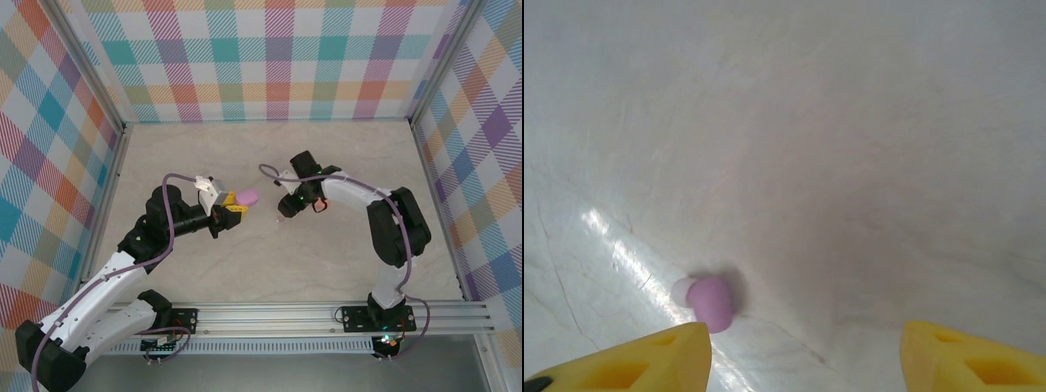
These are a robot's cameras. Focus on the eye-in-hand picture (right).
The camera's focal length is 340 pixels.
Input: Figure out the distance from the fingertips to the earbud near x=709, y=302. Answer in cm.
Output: 5.8 cm
